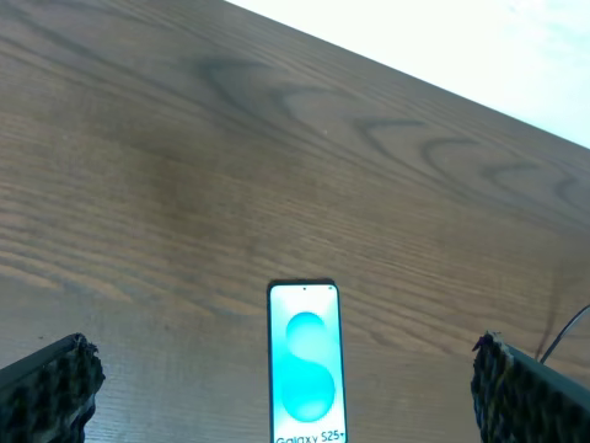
Looking down the gripper's axis, the fingertips are behind the phone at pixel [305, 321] by 24 cm.
To reach the phone, the hand has to go right.
